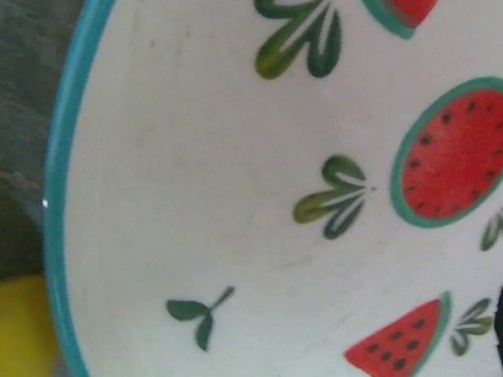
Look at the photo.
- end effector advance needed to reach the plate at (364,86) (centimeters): 2.4
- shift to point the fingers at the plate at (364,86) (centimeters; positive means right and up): [+1.8, +3.7]
